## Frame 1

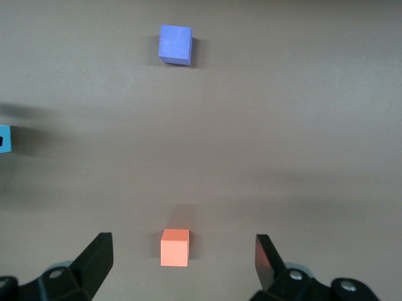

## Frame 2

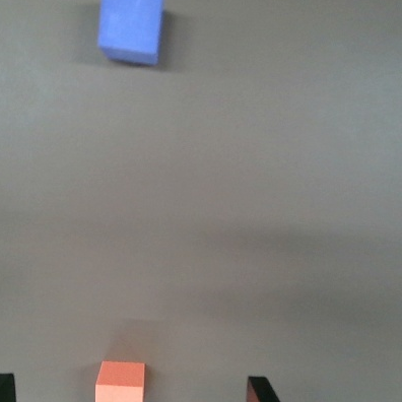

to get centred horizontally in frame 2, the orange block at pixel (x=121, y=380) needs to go right.
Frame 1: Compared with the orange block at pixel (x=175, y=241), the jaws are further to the right in the image.
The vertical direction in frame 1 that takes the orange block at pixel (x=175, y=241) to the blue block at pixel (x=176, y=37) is up.
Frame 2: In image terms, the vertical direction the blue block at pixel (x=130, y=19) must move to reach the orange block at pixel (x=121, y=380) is down.
